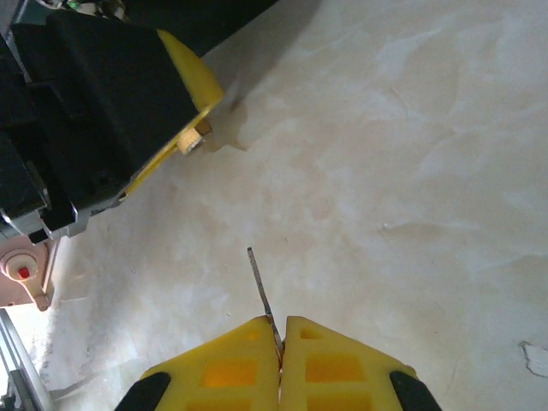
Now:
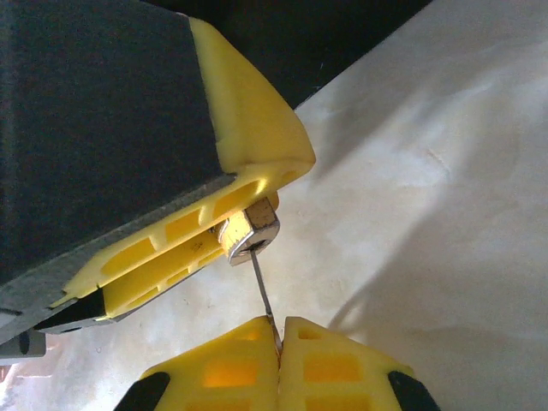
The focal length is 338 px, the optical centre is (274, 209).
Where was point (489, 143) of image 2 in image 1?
[437, 82]
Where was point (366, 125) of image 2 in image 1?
[341, 65]
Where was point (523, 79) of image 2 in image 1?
[466, 24]
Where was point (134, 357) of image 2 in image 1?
[168, 273]
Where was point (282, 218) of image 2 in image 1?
[277, 151]
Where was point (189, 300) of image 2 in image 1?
[207, 224]
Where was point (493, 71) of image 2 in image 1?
[444, 15]
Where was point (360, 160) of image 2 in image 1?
[338, 97]
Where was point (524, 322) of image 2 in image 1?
[452, 216]
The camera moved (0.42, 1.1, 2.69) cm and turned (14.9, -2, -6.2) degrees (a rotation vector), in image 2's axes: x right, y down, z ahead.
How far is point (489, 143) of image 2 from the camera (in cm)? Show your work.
Match in image 1: (437, 82)
Lens distortion: small
Without the rotation = (437, 82) rotated by (-14.9, 2, 6.2) degrees = (450, 192)
Shift in y = 192 − 143 = 49 px
Pixels from centre = 192 − 209 = -17 px
Depth = (focal length × move down − pixels from centre × move ahead) / shift = (338 × 1.1 − (-17) × 2.69) / 49 = (371.8 − (-45.73)) / 49 = 417.53 / 49 = 8.5 cm
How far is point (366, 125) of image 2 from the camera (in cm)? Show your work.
Match in image 1: (341, 65)
Lens distortion: small
Without the rotation = (341, 65) rotated by (-14.9, 2, 6.2) degrees = (358, 168)
Shift in y = 168 − 125 = 43 px
Pixels from centre = 168 − 209 = -41 px
Depth = (focal length × move down − pixels from centre × move ahead) / shift = (338 × 1.1 − (-41) × 2.69) / 43 = (371.8 − (-110.29)) / 43 = 482.09 / 43 = 11.2 cm
